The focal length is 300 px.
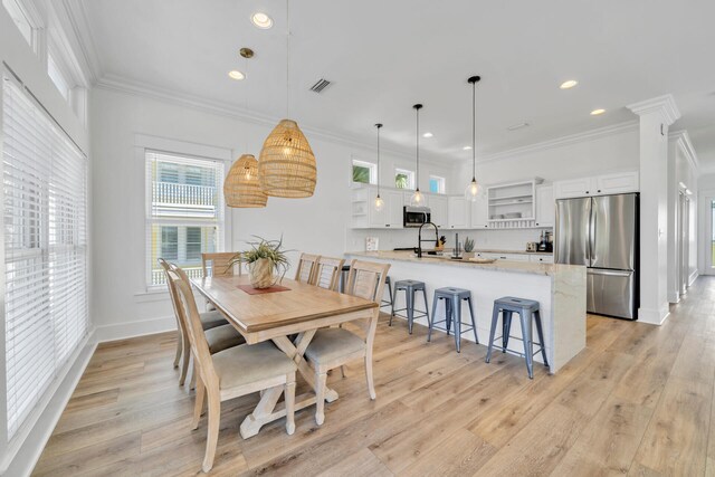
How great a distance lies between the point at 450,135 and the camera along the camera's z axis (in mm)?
5367

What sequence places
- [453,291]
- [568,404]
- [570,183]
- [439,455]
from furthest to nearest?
1. [570,183]
2. [453,291]
3. [568,404]
4. [439,455]

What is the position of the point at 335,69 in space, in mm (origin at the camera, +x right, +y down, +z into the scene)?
(-233, -1807, 3246)

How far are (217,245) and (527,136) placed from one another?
5434 mm

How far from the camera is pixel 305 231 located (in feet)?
16.4

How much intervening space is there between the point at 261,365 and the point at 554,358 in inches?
99.3

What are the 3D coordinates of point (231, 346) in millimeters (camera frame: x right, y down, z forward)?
(-937, 808, 2260)

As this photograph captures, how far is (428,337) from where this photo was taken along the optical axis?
11.4 ft

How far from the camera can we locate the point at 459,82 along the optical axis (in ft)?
11.5

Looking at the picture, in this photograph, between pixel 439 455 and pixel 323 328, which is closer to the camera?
pixel 439 455

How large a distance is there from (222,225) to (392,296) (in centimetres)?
256

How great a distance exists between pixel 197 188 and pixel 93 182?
104 cm

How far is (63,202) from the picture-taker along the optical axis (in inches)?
96.7

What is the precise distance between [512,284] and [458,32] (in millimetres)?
2417

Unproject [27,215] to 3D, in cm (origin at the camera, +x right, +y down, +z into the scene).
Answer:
(-203, -14, 187)

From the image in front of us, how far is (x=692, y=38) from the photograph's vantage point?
270cm

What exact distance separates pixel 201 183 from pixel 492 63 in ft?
12.3

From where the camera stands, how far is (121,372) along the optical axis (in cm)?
269

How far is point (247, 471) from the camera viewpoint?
62.7 inches

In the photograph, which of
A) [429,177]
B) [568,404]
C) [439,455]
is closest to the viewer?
[439,455]

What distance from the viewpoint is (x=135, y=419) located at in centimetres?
204

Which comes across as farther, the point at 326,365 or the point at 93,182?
the point at 93,182

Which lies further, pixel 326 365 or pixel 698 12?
pixel 698 12
